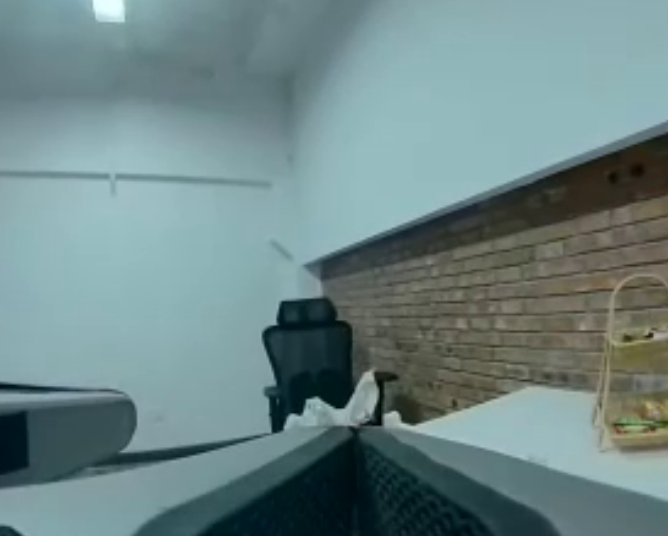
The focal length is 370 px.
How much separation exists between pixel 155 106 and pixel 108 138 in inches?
16.96

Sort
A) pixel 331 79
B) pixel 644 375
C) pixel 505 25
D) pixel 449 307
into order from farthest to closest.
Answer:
pixel 331 79 → pixel 449 307 → pixel 505 25 → pixel 644 375

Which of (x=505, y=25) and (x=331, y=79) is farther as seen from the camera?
(x=331, y=79)

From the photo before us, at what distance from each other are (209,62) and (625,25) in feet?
9.597

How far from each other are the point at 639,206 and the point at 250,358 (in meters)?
2.517

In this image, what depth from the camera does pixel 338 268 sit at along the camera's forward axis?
8.336ft

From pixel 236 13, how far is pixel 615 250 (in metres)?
2.652

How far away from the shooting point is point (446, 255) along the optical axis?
1522 mm

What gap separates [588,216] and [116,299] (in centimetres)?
271.7

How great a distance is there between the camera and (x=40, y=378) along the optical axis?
7.058ft

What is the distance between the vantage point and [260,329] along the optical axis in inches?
107.88

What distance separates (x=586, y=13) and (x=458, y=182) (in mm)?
675

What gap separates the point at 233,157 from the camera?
2.792 m

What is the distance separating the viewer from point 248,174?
282.3 cm

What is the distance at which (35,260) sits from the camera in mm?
2220

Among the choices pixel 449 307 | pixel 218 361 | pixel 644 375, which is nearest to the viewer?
pixel 644 375

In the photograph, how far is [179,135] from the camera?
2.658 metres

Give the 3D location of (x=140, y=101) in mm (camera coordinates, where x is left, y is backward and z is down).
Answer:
(1508, -2560, -1270)

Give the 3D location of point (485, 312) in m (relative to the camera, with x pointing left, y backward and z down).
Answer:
(-0.570, -1.324, 0.169)

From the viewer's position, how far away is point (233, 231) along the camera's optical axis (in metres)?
2.747

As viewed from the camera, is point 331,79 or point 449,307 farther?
point 331,79

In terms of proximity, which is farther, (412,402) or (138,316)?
(138,316)

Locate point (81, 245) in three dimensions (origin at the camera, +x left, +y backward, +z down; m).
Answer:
(1.769, -2.348, -0.144)
